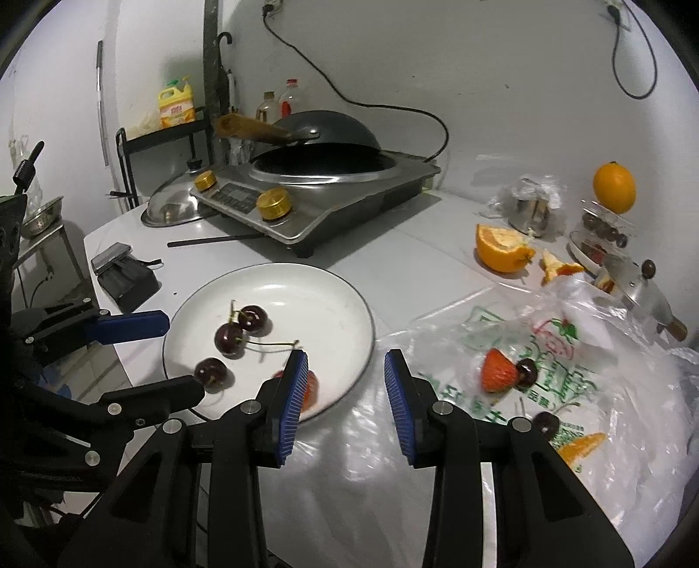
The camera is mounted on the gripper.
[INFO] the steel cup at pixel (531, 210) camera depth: 413 millimetres
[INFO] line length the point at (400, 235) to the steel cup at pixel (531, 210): 278 millimetres
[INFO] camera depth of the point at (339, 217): 339 millimetres
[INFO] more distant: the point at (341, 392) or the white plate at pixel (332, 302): the white plate at pixel (332, 302)
